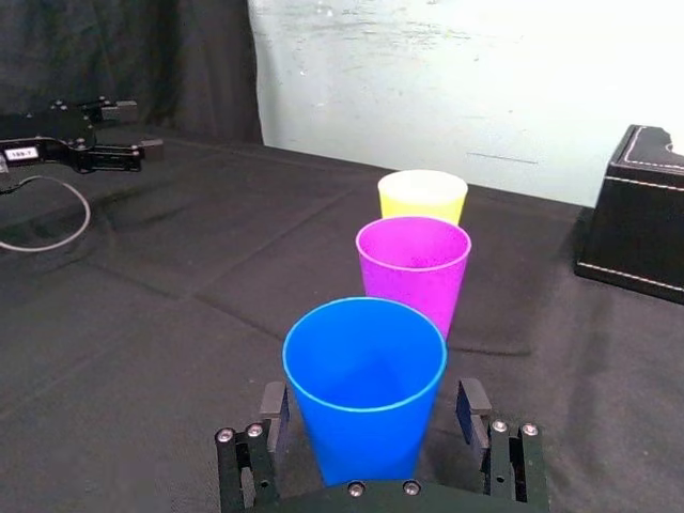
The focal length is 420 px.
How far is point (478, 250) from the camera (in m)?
0.39
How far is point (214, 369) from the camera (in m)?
0.27
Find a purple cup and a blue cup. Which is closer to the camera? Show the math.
Purple cup: at (414, 257), depth ~ 27.5 cm
Blue cup: at (364, 358), depth ~ 20.6 cm
Comparison: 20.6 < 27.5
Closer: blue cup
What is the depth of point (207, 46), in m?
0.86
